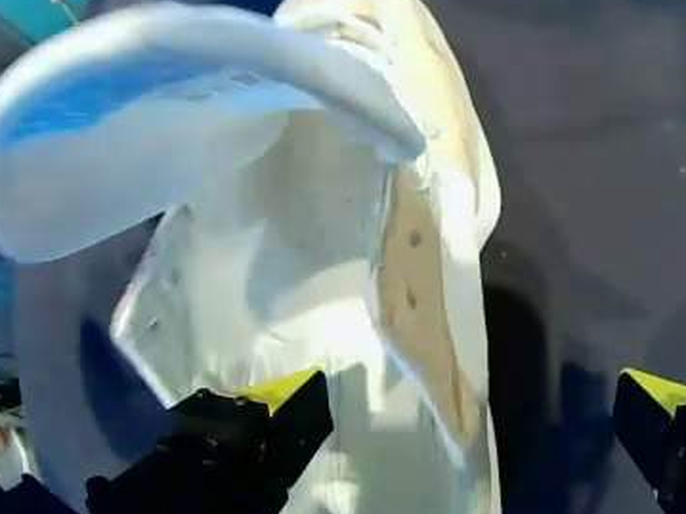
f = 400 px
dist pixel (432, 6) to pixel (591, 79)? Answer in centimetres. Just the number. 10.4
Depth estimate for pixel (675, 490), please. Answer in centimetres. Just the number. 5.3
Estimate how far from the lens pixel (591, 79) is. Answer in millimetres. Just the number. 169
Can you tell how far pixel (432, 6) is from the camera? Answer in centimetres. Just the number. 20.4
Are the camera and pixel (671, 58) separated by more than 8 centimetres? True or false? True
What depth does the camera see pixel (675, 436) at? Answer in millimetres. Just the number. 57
